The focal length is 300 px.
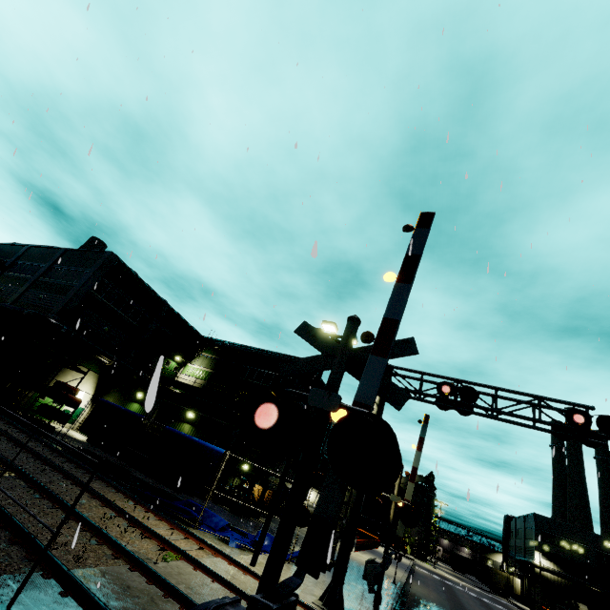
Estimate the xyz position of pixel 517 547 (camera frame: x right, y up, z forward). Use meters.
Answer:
(47.19, -53.98, 67.88)

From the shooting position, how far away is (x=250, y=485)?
21781mm

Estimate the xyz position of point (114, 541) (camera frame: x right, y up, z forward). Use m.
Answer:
(-4.76, -5.92, 7.63)

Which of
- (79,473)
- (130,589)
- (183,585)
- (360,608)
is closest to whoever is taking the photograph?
(130,589)

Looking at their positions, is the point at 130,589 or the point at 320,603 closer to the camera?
the point at 130,589

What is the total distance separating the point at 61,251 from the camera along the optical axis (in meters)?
33.1

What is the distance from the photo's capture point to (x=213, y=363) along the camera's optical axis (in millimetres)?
38750

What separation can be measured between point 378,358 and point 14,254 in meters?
49.4

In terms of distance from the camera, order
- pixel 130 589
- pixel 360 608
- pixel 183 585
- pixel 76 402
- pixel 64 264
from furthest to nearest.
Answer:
1. pixel 64 264
2. pixel 76 402
3. pixel 360 608
4. pixel 183 585
5. pixel 130 589

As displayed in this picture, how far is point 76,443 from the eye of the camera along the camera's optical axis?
2186 centimetres

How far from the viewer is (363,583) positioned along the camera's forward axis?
16.0 m

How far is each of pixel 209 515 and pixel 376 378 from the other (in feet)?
49.6

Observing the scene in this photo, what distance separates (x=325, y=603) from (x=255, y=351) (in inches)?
1066

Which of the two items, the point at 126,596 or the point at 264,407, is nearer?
the point at 264,407

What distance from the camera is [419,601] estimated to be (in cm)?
1928

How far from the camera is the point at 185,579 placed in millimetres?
7734

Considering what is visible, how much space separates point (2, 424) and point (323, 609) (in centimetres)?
1858

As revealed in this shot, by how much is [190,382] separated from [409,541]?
2047 inches

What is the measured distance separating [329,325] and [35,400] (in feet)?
67.1

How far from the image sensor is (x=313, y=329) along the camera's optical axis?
4.79m

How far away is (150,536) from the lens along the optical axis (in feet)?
31.1

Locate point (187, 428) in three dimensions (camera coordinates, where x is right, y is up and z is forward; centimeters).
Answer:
(-972, -1019, 2519)

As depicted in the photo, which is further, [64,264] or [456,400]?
[64,264]
